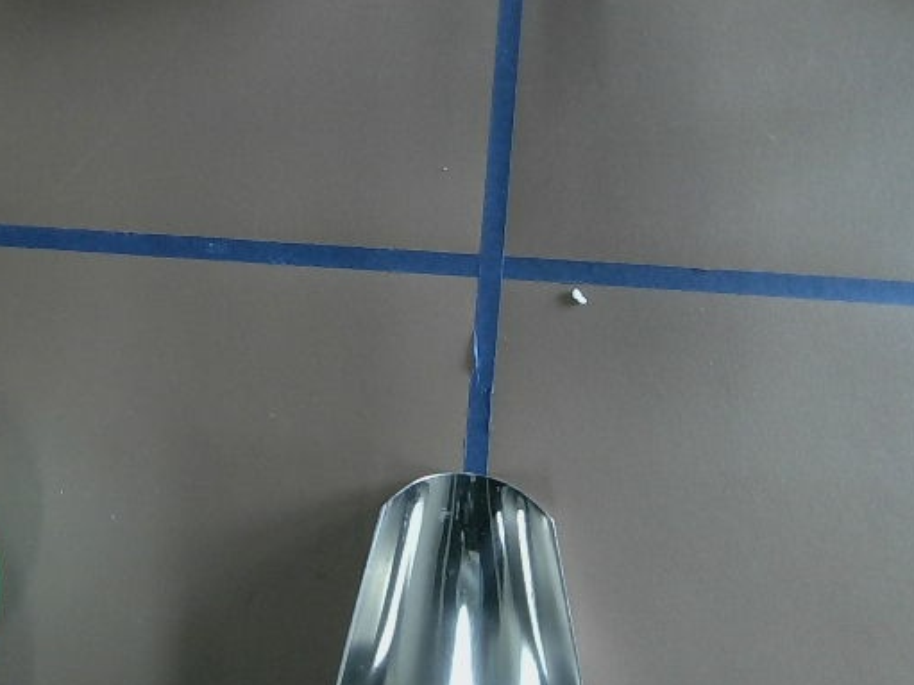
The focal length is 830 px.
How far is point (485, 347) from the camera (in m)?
0.35
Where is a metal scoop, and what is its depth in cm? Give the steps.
Pixel: (458, 680)
Opposite edges: (351, 626), (571, 626)
Size in pixels = 571 - 351 = 220 px
Real size ≈ 8.7 cm
Distance = focal length * real size / size in pixels = 830 * 8.7 / 220 = 32.8 cm
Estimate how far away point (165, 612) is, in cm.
35.9
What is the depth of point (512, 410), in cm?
35.2
